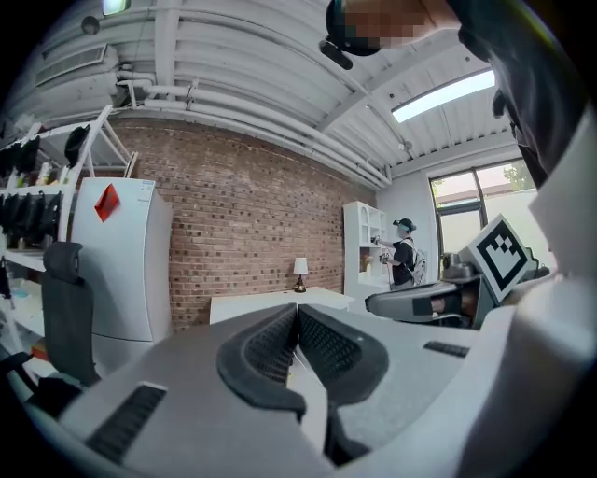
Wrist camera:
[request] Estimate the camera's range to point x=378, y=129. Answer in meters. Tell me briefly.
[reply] The depth of point x=378, y=129 is 1.55 m.
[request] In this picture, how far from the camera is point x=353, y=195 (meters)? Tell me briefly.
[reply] From the lens, point x=353, y=195 is about 2.33 m away.
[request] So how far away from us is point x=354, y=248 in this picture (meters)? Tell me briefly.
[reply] From the lens, point x=354, y=248 is about 1.86 m away.
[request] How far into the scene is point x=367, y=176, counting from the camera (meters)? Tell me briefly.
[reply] The distance from the camera to point x=367, y=176 is 2.22 m.
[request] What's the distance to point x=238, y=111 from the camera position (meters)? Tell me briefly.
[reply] Seen from the camera, point x=238, y=111 lies at a depth of 1.16 m.
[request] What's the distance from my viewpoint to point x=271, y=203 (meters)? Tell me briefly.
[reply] From the lens, point x=271, y=203 is about 1.51 m away.
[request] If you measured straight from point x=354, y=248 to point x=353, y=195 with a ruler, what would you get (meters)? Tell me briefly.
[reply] The segment joining point x=354, y=248 and point x=353, y=195 has a length of 1.04 m.
